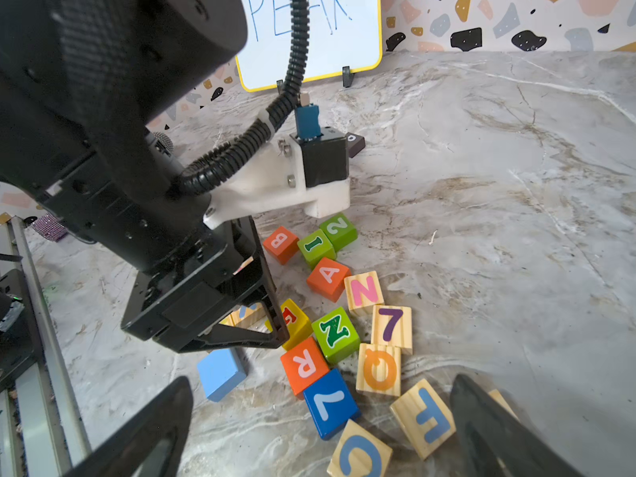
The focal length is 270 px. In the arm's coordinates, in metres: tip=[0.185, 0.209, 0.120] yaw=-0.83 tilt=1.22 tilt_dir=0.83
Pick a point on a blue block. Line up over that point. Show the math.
Blue block: pixel (329, 398)
Where the gripper would land: (361, 437)
Gap right in the picture ≈ -0.020 m
Gap up in the picture ≈ 0.021 m
Picture right, in the arm's axes = (cos(yaw), sin(yaw)) = (cos(-0.83), sin(-0.83)) = (0.675, -0.738)
Picture up, in the arm's axes = (-sin(yaw), cos(yaw)) = (0.738, 0.675)
Move = gap right · picture right + gap up · picture up = -0.020 · (0.675, -0.738) + 0.021 · (0.738, 0.675) = (0.002, 0.029) m
Goal = tip + move = (0.185, 0.209) + (0.002, 0.029) = (0.187, 0.238) m
Length of the move = √(0.002² + 0.029²) = 0.029 m
Already lined up (within 0.02 m)? 0.029 ≥ 0.02, so no
